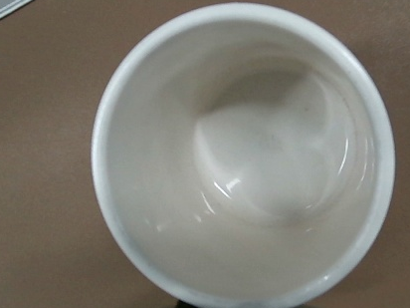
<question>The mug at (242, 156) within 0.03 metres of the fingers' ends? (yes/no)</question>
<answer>no</answer>
